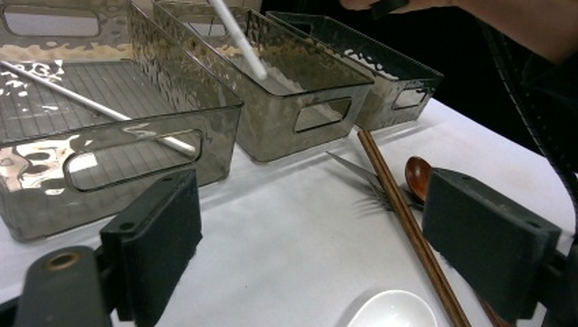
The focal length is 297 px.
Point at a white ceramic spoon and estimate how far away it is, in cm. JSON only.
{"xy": [392, 309], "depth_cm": 19.3}
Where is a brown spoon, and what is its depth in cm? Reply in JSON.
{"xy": [417, 176], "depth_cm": 30.0}
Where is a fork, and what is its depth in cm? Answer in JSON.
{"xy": [384, 202], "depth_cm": 29.2}
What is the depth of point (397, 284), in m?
0.224
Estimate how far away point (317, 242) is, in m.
0.236
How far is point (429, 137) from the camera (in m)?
0.444
